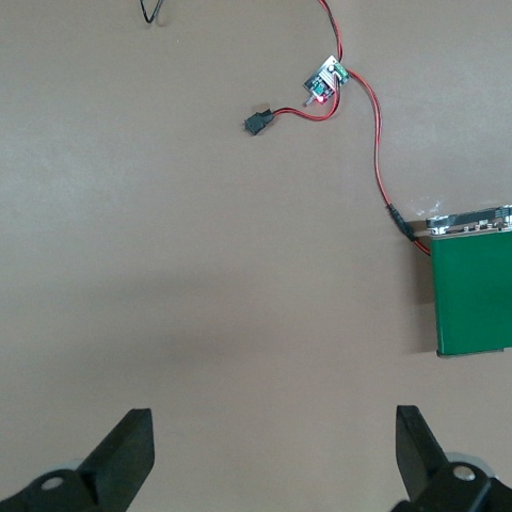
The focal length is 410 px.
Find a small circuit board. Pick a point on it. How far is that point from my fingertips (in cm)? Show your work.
Where the fingertips would meet: pixel (277, 416), depth ≈ 16.4 cm
Small circuit board: pixel (319, 84), depth ≈ 52.3 cm
Ahead = object depth - fingertip depth = 52.3 - 16.4 = 35.9 cm
Right of the fingertips ≈ 3.1 cm
Down from the fingertips ≈ -28.6 cm
Total distance = sqrt(ahead^2 + right^2 + down^2) = sqrt(35.9^2 + 3.1^2 + (-28.6)^2) = 46.0 cm
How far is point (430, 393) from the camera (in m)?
0.60
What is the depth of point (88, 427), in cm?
61.2
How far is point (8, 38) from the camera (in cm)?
52.1
